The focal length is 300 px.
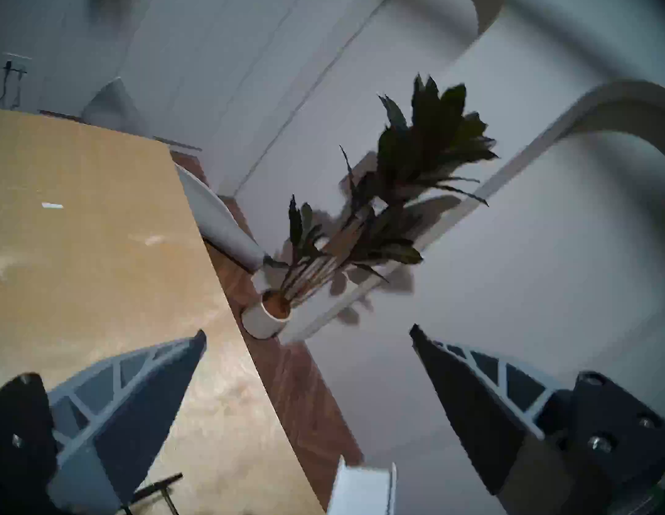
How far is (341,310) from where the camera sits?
69.63 inches

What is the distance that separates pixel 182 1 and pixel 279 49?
2.190 feet

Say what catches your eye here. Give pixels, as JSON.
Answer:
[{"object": "dark-leaved plant", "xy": [397, 192]}]

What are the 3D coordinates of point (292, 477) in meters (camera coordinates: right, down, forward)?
(-0.077, 0.444, 0.555)

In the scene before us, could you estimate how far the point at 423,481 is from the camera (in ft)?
4.07

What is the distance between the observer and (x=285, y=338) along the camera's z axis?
1756mm

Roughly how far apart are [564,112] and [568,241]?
0.50 m

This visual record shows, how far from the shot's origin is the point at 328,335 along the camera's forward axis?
1.82 meters

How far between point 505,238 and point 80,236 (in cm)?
147.8

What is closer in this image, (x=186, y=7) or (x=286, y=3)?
(x=186, y=7)

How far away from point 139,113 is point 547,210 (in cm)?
242.1

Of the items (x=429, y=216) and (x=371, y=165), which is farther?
(x=371, y=165)

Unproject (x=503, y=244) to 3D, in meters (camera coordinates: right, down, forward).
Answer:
(0.747, -0.055, 1.280)

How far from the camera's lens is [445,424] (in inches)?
54.84

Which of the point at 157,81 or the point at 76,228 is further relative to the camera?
the point at 157,81

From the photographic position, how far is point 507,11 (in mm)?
1057

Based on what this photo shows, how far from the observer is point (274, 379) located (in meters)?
1.56

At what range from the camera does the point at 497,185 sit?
1.25 m
